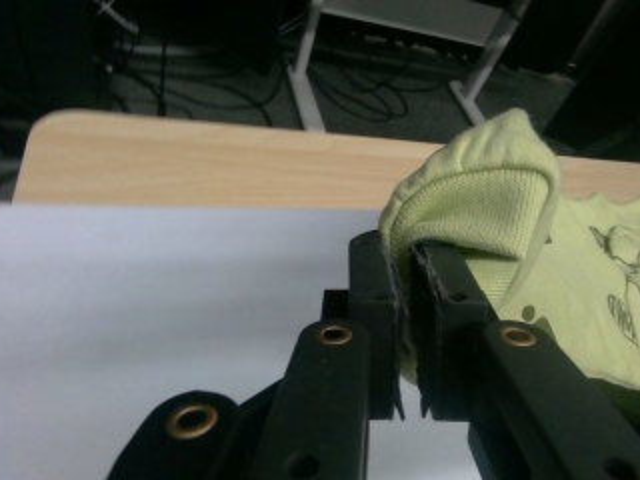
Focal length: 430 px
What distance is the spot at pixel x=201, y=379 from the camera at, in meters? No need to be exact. 0.18 m
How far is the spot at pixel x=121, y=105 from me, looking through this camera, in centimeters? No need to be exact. 127 cm
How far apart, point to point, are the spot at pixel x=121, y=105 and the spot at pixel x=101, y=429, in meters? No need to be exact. 1.29 m
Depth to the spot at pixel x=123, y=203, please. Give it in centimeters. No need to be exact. 25 cm
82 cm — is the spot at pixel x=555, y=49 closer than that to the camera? nope
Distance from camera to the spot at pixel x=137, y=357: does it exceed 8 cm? yep
